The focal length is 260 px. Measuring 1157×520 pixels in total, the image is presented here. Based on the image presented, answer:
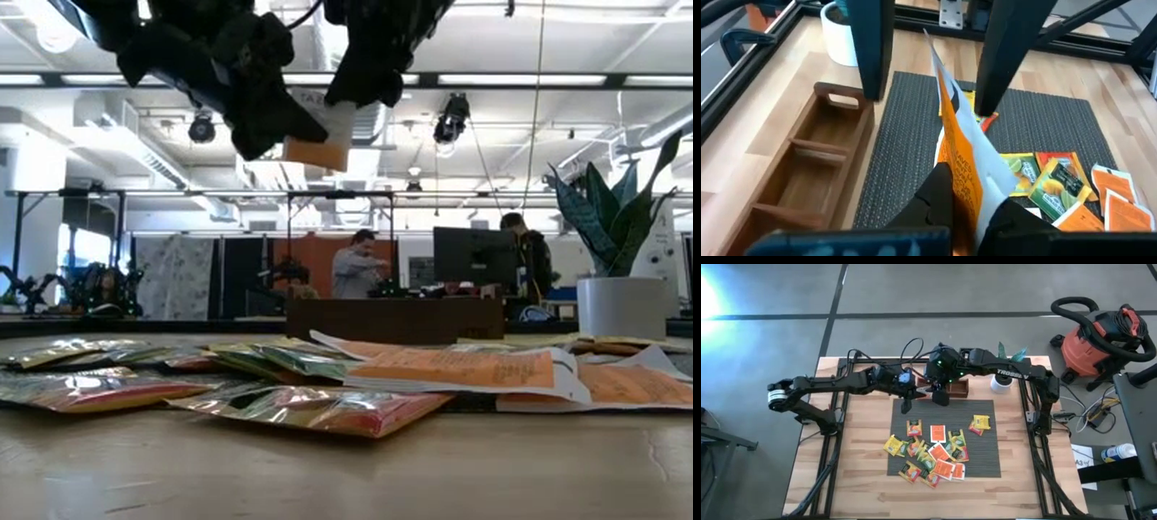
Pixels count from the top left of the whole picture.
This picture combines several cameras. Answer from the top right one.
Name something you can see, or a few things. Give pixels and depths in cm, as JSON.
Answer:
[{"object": "sachet", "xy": [963, 180], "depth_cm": 7.9}, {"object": "dark wooden tray", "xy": [810, 160], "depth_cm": 31.3}]

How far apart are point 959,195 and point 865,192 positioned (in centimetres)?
25.2

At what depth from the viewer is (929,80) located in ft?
1.502

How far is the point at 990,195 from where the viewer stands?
0.067 meters

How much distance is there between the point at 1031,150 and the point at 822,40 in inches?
16.44

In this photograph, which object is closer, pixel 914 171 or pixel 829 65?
pixel 914 171

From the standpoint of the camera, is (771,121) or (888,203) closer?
(888,203)

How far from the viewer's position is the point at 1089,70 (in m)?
0.541

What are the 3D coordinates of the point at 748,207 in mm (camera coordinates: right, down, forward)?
(-167, 73, 242)

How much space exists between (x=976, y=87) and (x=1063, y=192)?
0.308 m

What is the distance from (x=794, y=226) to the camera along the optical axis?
255mm

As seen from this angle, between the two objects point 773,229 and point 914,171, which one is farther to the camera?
point 914,171

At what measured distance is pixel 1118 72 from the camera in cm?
55.1

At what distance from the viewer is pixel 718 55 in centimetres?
174.1

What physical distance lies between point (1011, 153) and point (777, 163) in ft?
0.969

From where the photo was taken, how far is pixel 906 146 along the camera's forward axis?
1.190 feet

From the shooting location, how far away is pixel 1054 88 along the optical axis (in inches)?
19.23

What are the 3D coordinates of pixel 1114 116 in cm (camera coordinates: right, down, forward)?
(32.9, -1.9, 45.6)
